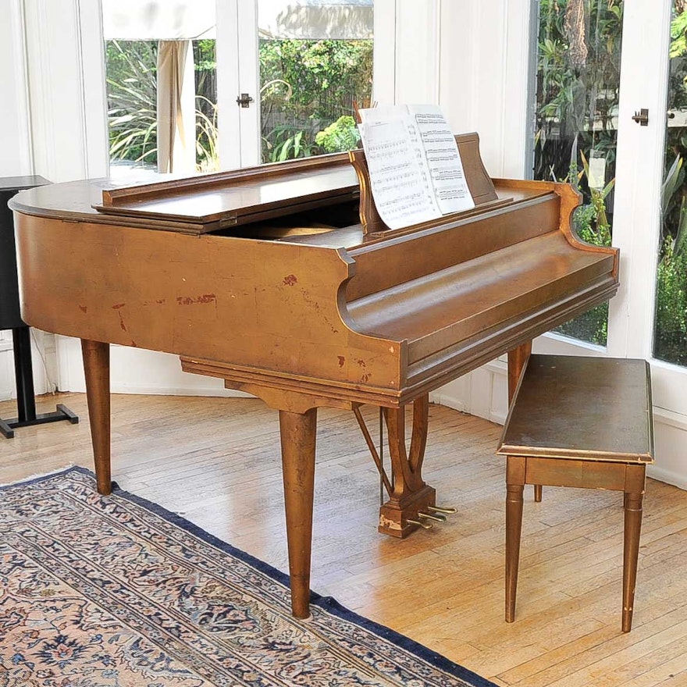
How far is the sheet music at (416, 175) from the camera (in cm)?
265.6
